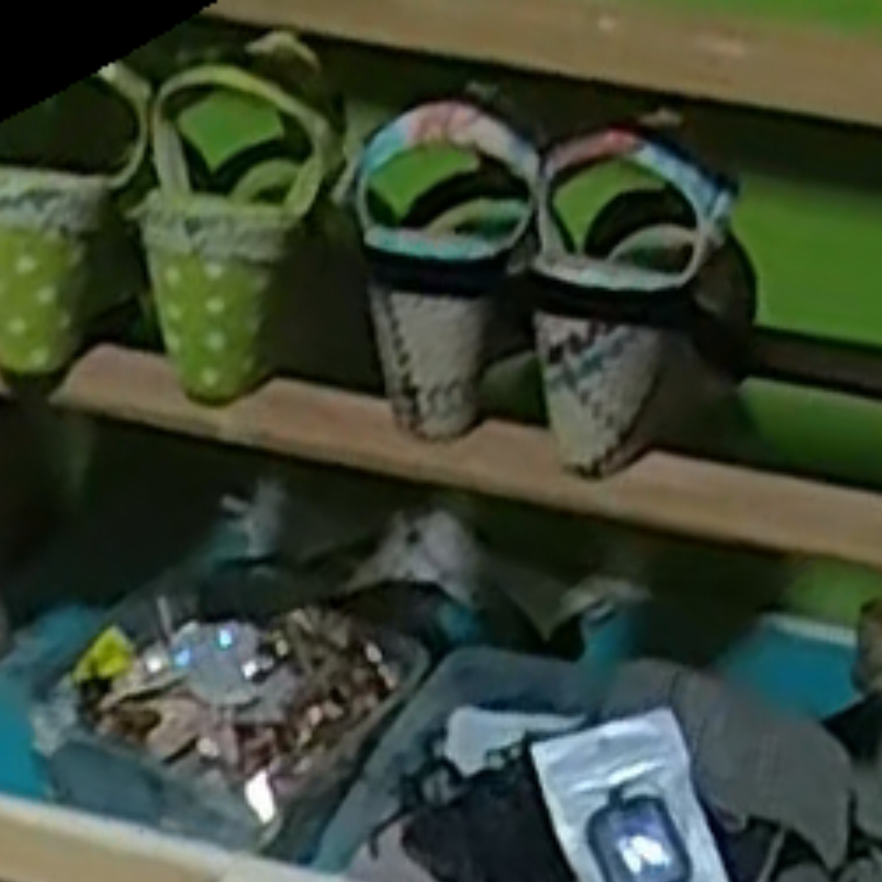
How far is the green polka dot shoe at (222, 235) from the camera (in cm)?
89.5
